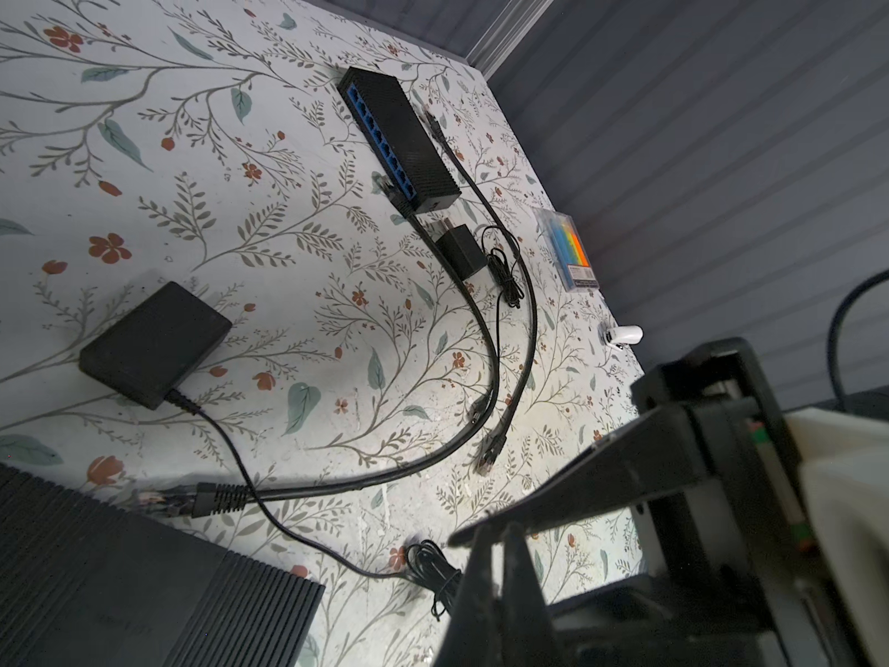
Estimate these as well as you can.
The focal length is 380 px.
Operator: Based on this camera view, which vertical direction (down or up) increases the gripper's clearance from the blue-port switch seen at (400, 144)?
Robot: down
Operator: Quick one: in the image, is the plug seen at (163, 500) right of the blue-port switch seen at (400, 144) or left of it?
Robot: left
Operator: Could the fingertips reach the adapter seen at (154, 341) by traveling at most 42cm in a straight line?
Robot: yep
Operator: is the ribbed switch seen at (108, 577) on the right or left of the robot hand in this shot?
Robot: left
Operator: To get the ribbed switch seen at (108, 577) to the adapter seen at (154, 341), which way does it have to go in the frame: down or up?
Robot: up
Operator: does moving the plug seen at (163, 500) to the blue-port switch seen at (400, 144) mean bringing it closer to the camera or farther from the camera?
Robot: farther
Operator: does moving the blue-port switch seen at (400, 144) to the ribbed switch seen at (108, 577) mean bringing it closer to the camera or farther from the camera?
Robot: closer
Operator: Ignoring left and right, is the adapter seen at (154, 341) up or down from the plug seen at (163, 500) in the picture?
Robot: up
